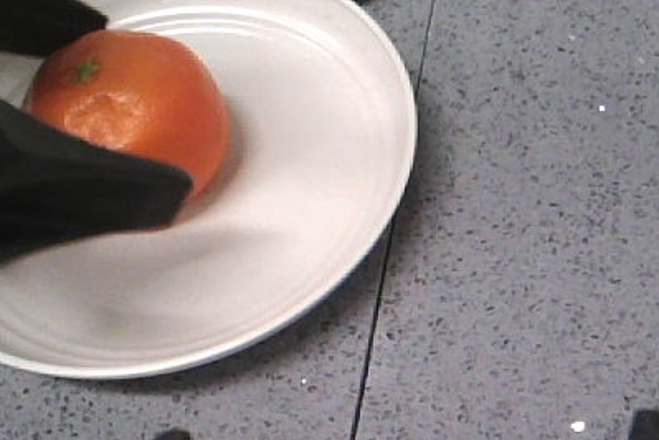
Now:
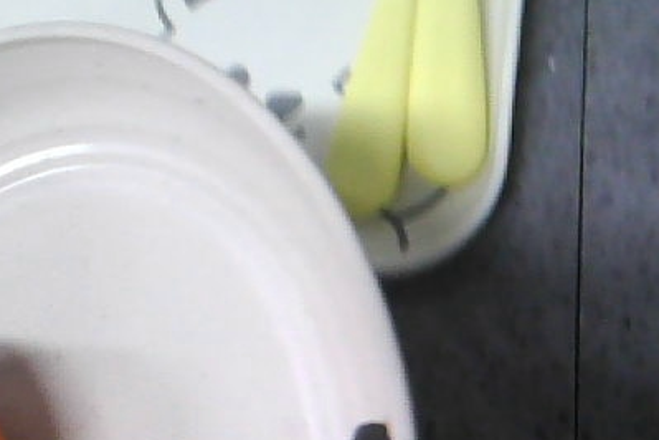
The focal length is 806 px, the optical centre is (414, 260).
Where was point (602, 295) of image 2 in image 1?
[439, 26]
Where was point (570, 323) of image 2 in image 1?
[420, 37]
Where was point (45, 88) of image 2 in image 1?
out of view
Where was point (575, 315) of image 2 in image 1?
[423, 34]
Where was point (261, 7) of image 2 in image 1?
out of view
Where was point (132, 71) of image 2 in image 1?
out of view
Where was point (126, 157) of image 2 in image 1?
out of view
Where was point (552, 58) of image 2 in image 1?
out of view
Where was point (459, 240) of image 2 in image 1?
out of view
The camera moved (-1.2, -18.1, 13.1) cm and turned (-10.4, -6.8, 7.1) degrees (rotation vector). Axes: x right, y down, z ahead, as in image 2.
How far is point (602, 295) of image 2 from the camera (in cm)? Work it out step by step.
Match in image 1: (439, 26)
Lens distortion: small
Without the rotation = (439, 26) rotated by (10.4, 6.8, -7.1) degrees = (500, -154)
Disparity in y = -154 - 295 = -449 px
Pixels from centre = -154 - 260 = -414 px
Depth = (focal length × move down - pixels from centre × move ahead) / disparity = (806 × (-18.1) - (-414) × 13.1) / (-449) = (-14588.6 - (-5423.4)) / (-449) = -9165.2 / (-449) = 20.4 cm
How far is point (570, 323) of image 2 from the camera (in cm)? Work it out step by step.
Match in image 1: (420, 37)
Lens distortion: small
Without the rotation = (420, 37) rotated by (10.4, 6.8, -7.1) degrees = (481, -138)
Disparity in y = -138 - 323 = -461 px
Pixels from centre = -138 - 260 = -398 px
Depth = (focal length × move down - pixels from centre × move ahead) / disparity = (806 × (-18.1) - (-398) × 13.1) / (-461) = (-14588.6 - (-5213.8)) / (-461) = -9374.8 / (-461) = 20.3 cm
